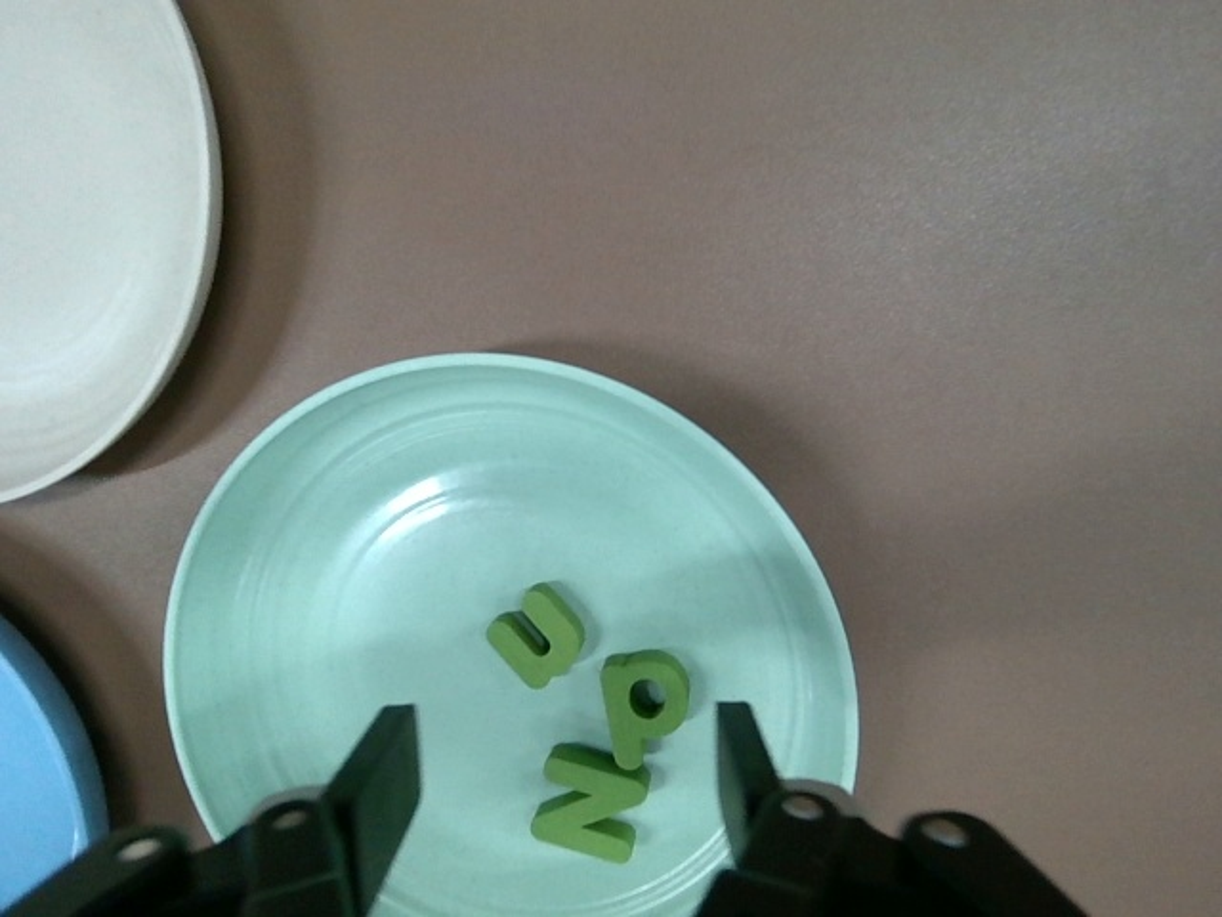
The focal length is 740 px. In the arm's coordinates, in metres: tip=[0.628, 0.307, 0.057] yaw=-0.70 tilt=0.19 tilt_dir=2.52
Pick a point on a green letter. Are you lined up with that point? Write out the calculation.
Green letter: at (575, 820)
Spot straight below the gripper: (611, 639)
Offset right in the image ≈ -0.011 m
Offset up in the image ≈ -0.057 m
Image right, in the arm's axes = (cos(yaw), sin(yaw)) = (cos(-0.70), sin(-0.70)) = (0.765, -0.644)
Image up, in the arm's axes = (-sin(yaw), cos(yaw)) = (0.644, 0.765)
Move = offset right × image right + offset up × image up = -0.011 × (0.765, -0.644) + (-0.057) × (0.644, 0.765) = (-0.045, -0.037) m
New position = tip + move = (0.628, 0.307) + (-0.045, -0.037) = (0.583, 0.270) m
Distance to move = √((-0.045)² + (-0.037)²) = 0.058 m
Lined up (within 0.02 m)? 0.058 ≥ 0.02, so no
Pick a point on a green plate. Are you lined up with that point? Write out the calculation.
Green plate: at (396, 511)
Spot straight below the gripper: (611, 639)
Offset right in the image ≈ -0.064 m
Offset up in the image ≈ 0.037 m
Image right, in the arm's axes = (cos(yaw), sin(yaw)) = (cos(-0.70), sin(-0.70)) = (0.765, -0.644)
Image up, in the arm's axes = (-sin(yaw), cos(yaw)) = (0.644, 0.765)
Move = offset right × image right + offset up × image up = -0.064 × (0.765, -0.644) + 0.037 × (0.644, 0.765) = (-0.025, 0.070) m
New position = tip + move = (0.628, 0.307) + (-0.025, 0.070) = (0.603, 0.377) m
Distance to move = √((-0.025)² + 0.070²) = 0.074 m
Lined up (within 0.02 m)? 0.074 ≥ 0.02, so no
